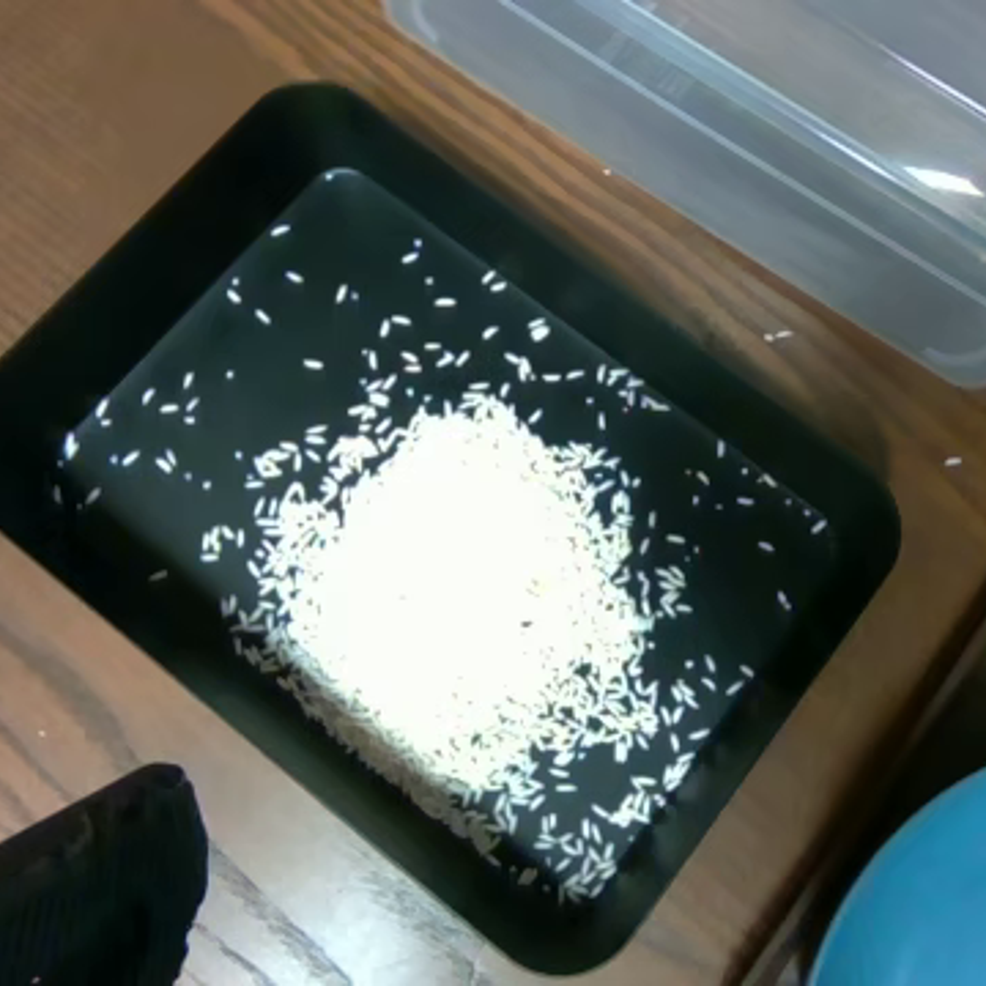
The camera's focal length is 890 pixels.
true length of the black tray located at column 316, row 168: 277 millimeters
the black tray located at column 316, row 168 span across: 197 millimeters
